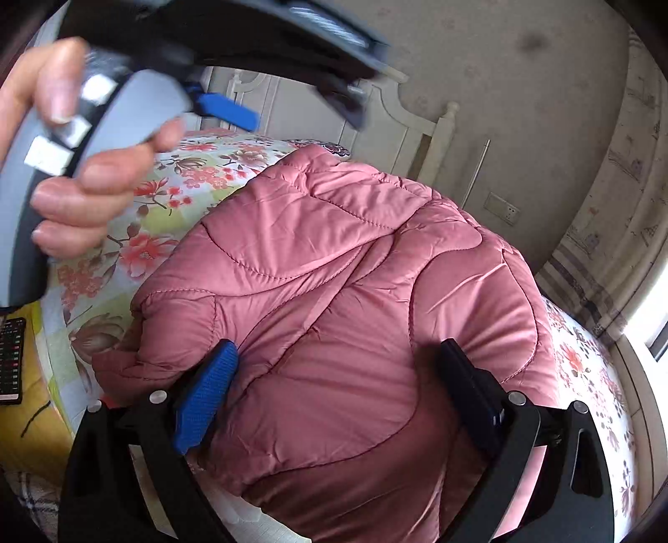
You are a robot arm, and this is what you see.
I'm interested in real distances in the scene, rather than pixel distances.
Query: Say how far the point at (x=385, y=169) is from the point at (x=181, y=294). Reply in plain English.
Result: About 1.211 m apart.
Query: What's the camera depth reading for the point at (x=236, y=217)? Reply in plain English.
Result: It's about 0.132 m away.
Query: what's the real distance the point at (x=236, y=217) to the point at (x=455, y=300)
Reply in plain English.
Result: Roughly 0.125 m.
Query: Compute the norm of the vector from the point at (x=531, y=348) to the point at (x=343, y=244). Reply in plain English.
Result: Looks like 0.118 m.
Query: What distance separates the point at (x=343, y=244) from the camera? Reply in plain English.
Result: Looks like 0.139 m.
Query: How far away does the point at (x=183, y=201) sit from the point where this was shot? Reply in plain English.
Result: 0.291 m from the camera.
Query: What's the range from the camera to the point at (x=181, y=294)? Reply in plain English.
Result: Estimated at 0.098 m.
